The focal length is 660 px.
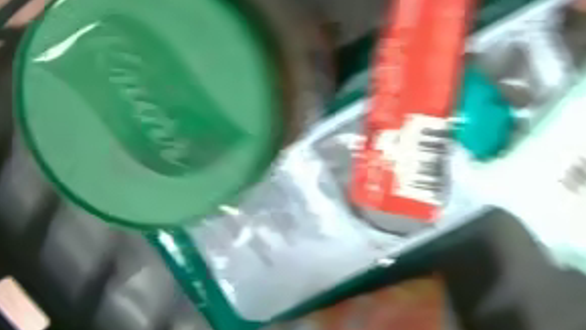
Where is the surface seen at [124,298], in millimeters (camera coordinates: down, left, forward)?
(58, 72, 309)

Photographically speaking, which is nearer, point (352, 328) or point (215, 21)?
point (215, 21)

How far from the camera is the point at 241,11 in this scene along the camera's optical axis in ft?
0.53

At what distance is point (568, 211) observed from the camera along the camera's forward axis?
226 mm

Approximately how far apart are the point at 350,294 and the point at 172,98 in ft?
0.46

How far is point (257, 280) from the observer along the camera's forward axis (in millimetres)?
278

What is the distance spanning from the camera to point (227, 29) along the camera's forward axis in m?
0.16

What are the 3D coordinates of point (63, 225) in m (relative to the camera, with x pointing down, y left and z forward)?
(0.025, 0.096, 0.303)

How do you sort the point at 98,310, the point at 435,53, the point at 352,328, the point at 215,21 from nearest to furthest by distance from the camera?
the point at 215,21 → the point at 435,53 → the point at 352,328 → the point at 98,310

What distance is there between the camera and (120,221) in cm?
17.7

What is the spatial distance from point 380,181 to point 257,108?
9.3 centimetres

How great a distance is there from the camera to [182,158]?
0.558 feet

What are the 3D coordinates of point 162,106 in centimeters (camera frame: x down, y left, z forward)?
(-1.5, 3.1, 16.8)

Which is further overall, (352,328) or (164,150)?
(352,328)

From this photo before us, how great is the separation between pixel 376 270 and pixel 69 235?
134mm

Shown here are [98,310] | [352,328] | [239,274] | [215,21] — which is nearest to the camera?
[215,21]

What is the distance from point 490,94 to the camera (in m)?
0.23

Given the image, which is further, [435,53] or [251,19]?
[435,53]

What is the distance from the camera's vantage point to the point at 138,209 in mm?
175

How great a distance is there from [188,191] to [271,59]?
39mm

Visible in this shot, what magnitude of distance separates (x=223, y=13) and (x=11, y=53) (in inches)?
5.64

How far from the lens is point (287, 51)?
17.6 centimetres

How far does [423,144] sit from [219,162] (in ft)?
0.30
